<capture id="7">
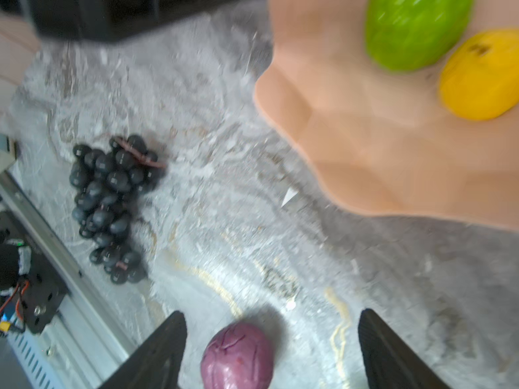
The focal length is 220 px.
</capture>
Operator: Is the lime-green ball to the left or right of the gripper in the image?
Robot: Right
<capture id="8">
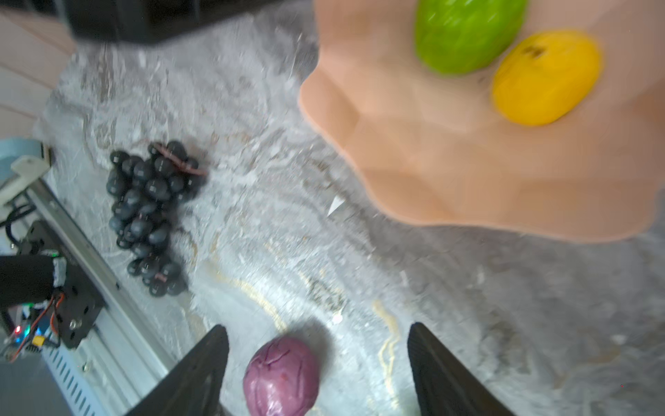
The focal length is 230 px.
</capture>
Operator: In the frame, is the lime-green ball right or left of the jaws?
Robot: Right
